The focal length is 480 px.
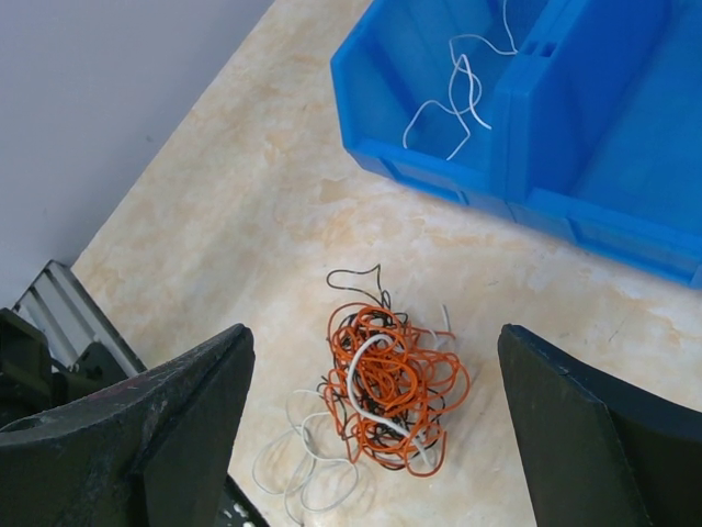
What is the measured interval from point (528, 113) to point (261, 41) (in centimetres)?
50.5

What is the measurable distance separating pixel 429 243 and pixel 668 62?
218mm

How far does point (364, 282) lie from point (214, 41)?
1.647ft

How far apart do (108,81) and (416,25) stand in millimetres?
450

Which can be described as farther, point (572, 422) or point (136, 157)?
point (136, 157)

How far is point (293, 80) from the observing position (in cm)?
57.1

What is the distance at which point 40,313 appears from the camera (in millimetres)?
633

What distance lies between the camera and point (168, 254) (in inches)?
21.56

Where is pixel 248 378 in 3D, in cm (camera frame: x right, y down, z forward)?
(-3.1, 3.5, 14.8)

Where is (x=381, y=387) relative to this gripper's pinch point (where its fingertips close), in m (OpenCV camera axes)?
(0.009, 0.050, 0.127)

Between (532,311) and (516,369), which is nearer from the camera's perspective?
(516,369)

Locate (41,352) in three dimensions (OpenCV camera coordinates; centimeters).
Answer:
(-24.9, 7.2, 40.0)

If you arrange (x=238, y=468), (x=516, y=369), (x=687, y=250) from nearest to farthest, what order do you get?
(x=516, y=369) → (x=687, y=250) → (x=238, y=468)

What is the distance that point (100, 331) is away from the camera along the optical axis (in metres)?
0.55

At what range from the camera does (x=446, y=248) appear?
0.36 m

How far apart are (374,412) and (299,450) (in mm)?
110

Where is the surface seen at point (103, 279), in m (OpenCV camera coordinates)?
(-0.297, 0.019, 0.596)

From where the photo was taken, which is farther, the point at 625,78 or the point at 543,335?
the point at 625,78

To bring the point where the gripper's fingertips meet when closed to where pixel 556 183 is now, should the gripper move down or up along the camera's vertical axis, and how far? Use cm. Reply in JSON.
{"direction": "up", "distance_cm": 7.4}

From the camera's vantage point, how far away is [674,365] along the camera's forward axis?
0.822 ft

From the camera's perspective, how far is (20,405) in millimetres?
363

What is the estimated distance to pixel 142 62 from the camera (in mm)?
653

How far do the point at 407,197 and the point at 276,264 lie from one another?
0.14 meters

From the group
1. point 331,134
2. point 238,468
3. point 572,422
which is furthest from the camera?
point 331,134

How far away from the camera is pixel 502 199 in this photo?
290 mm

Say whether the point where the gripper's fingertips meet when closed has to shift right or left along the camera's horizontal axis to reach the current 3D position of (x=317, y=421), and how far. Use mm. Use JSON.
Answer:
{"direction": "left", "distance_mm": 33}

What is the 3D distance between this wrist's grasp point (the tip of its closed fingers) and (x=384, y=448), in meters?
0.16
